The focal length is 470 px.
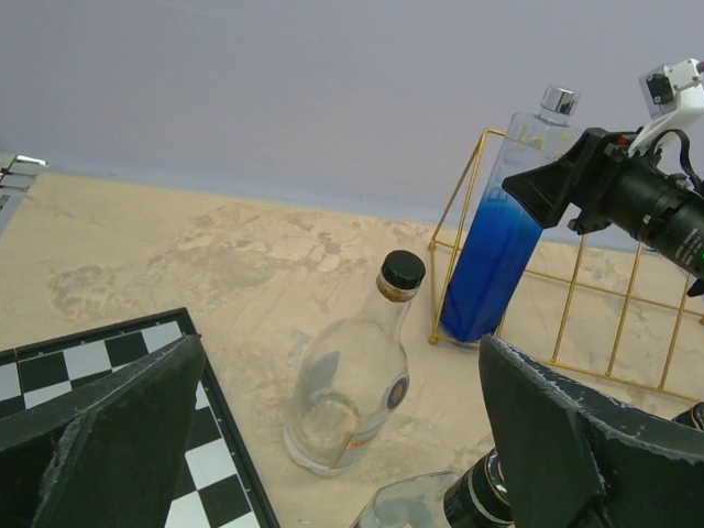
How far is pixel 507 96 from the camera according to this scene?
67.6cm

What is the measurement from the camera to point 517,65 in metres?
0.647

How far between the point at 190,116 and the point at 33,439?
25.50 inches

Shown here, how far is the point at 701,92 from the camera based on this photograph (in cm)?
36.1

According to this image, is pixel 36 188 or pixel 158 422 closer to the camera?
pixel 158 422

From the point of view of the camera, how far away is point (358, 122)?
2.235ft

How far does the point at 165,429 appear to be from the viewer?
115 mm

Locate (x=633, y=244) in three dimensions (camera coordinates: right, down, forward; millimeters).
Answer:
(554, -38, 909)

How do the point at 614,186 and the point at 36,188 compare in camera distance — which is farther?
the point at 36,188

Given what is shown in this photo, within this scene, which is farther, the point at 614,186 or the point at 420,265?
the point at 614,186

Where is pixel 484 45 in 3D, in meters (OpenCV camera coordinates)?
(0.177, -0.291, 0.624)

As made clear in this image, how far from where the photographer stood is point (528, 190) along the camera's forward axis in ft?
1.519

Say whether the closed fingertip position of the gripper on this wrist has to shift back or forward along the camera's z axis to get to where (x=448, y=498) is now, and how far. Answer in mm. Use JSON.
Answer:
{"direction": "forward", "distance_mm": 78}

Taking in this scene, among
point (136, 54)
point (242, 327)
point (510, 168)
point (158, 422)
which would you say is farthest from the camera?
point (136, 54)

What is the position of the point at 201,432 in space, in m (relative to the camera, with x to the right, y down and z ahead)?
(-0.137, 0.155, 0.434)

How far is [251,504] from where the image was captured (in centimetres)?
40.1

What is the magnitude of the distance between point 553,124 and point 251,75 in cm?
38.4

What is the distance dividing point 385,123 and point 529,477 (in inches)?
24.92

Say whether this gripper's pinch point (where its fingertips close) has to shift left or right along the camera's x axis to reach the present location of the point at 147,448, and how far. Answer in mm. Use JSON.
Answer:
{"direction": "left", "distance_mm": 42}

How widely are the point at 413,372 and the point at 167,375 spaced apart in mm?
477

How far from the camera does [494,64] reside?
642 millimetres

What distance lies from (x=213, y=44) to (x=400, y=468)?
543 mm

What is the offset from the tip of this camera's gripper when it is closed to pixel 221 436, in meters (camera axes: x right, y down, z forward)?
(-0.117, 0.133, 0.288)

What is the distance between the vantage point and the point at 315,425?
0.393 metres

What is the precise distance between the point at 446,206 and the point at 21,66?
0.621m

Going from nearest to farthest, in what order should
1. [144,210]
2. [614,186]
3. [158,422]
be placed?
[158,422] → [614,186] → [144,210]

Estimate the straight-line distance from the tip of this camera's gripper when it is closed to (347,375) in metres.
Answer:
0.218
